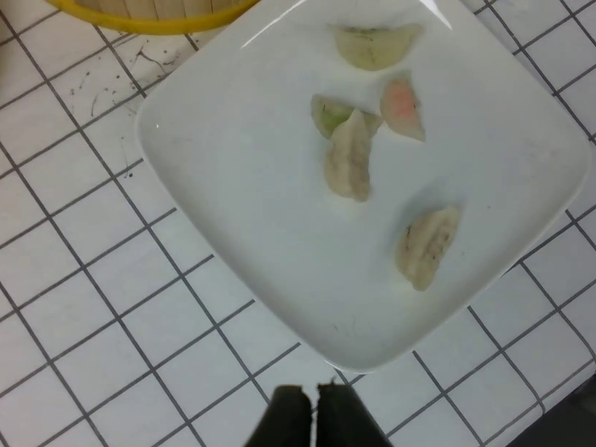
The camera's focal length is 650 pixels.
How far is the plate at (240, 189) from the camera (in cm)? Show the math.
True size ~ 23.6 cm
Edges: (231, 269), (493, 34)
Apparent size = sqrt((493 - 231)**2 + (269 - 34)**2) = 352 px
Depth = focal length * true size / apparent size = 650 * 23.6 / 352 = 43.6 cm
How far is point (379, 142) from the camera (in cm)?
43.7
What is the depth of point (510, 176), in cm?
44.0
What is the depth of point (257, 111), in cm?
43.3
